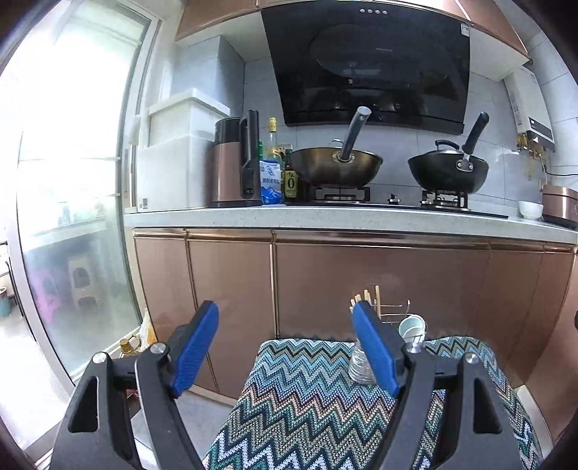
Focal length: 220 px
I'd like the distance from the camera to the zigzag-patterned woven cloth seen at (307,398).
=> about 356 mm
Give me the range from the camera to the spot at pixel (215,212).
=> about 543 mm
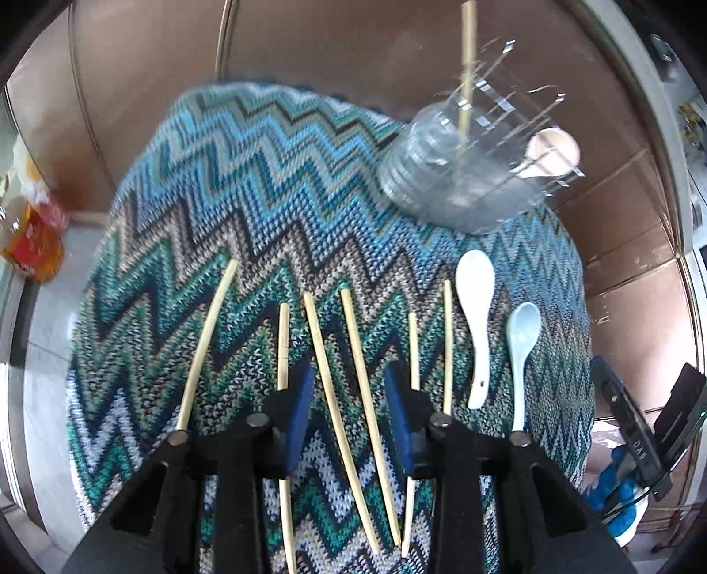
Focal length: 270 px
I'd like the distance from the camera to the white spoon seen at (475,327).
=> about 209 mm
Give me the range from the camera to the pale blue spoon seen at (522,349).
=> about 223 mm
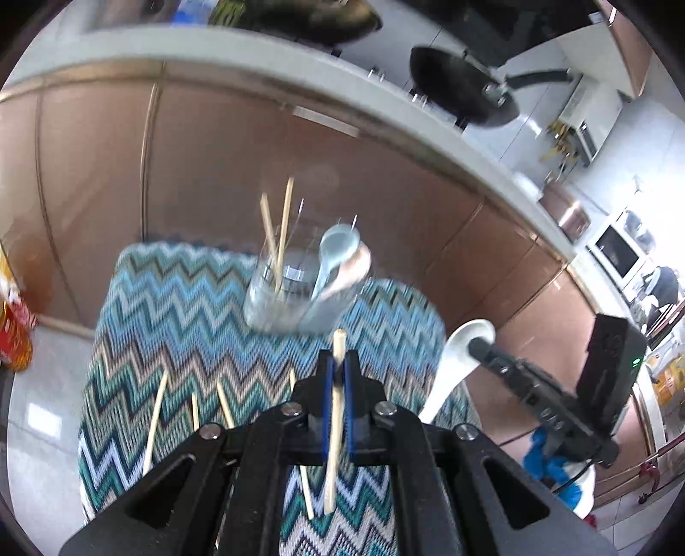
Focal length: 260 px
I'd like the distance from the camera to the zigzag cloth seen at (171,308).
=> about 309 mm
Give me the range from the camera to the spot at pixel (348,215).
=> about 424 mm
